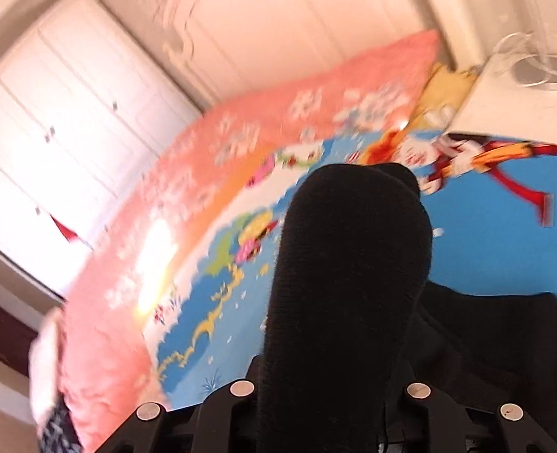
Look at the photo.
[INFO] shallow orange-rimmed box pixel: not in view
[INFO] the pink blanket @ x=275, y=134/point x=480, y=24 closer to camera: point x=480, y=24
